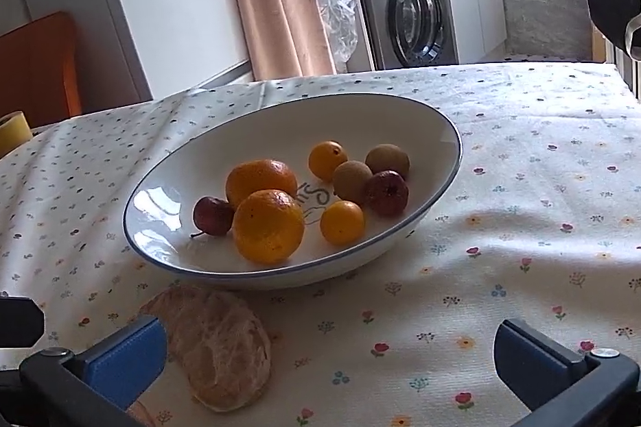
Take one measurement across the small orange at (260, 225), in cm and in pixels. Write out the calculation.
True size ≈ 3.8 cm
Opposite edges: (233, 220), (303, 233)
Size in the image = √((303 - 233)² + (233 - 220)²) = 71 px
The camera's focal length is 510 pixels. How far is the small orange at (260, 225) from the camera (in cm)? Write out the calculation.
Distance = focal length × true size / size in the image = 510 × 3.8 / 71 = 27.3 cm
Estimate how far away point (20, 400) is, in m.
0.075
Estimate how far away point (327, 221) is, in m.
0.277
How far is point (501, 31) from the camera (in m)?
2.627
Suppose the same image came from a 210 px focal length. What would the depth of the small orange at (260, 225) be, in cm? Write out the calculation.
Distance = focal length × true size / size in the image = 210 × 3.8 / 71 = 11.2 cm
